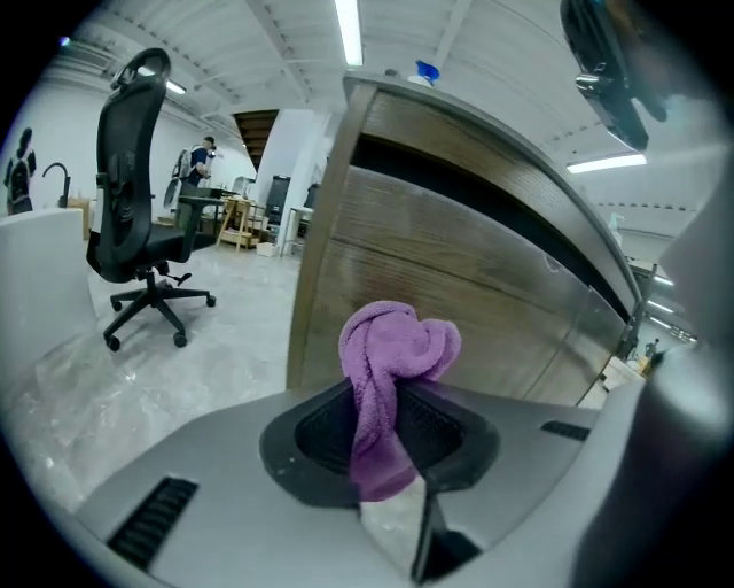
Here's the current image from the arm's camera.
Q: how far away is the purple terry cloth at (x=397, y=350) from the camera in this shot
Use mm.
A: 88 mm
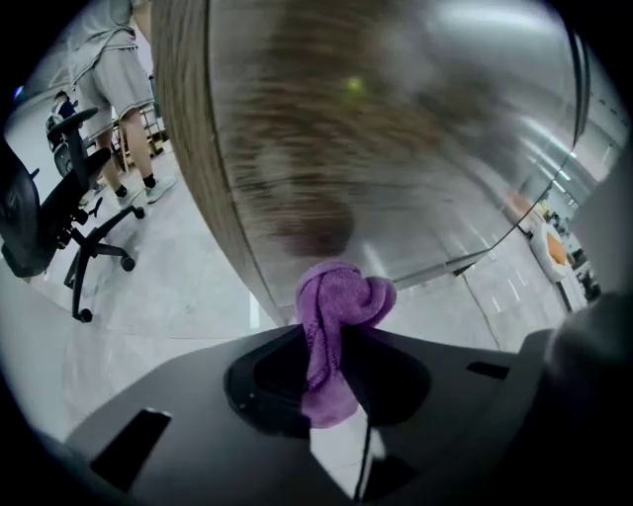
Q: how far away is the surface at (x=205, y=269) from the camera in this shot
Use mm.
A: 446 mm
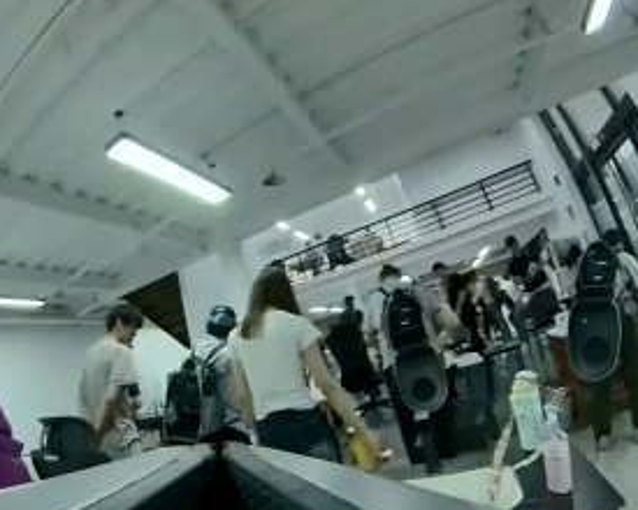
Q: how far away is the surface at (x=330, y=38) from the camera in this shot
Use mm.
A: 1999 mm
